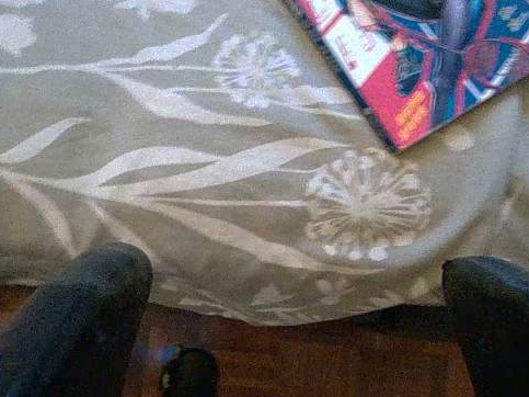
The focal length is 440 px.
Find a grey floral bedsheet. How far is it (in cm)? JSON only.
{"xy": [170, 118], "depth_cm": 27.6}
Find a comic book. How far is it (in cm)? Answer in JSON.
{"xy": [421, 50], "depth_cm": 28.0}
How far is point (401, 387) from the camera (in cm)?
69.7
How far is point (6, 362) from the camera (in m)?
0.058
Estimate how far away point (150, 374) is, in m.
0.669
